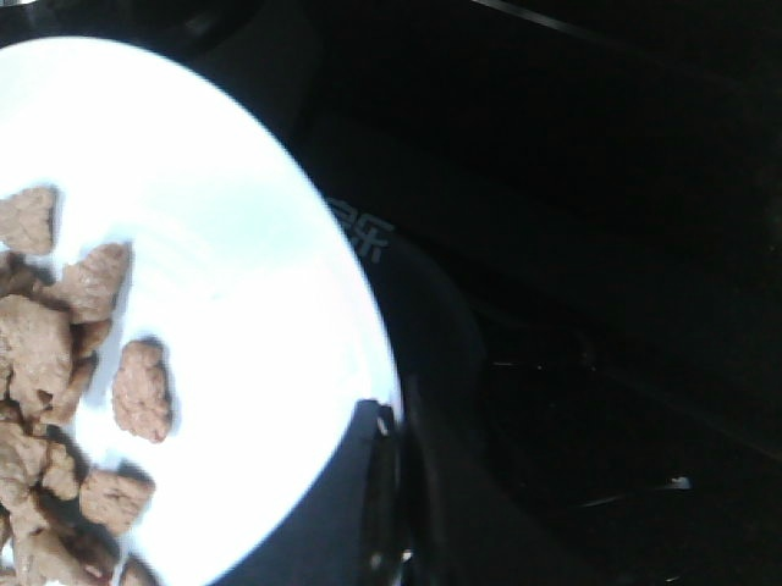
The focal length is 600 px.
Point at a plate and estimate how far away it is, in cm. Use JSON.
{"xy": [248, 283], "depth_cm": 13.5}
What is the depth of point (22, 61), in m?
0.134
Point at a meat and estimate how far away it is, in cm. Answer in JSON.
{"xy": [139, 402], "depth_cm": 14.8}
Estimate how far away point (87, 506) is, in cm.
15.3
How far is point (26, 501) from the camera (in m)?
0.152
